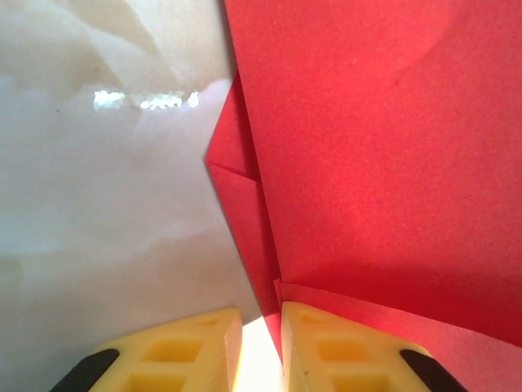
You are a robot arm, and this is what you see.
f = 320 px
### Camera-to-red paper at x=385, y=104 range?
It's roughly 2.4 in from the lens.

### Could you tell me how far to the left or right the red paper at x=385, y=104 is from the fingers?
Approximately 1.0 in right.

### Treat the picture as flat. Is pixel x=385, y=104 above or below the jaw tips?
In the picture, pixel x=385, y=104 is above the jaw tips.

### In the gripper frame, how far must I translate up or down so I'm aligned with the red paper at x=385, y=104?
Moving 2.4 in up aligns it.

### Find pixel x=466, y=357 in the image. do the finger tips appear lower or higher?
In the image, the finger tips appear higher than pixel x=466, y=357.

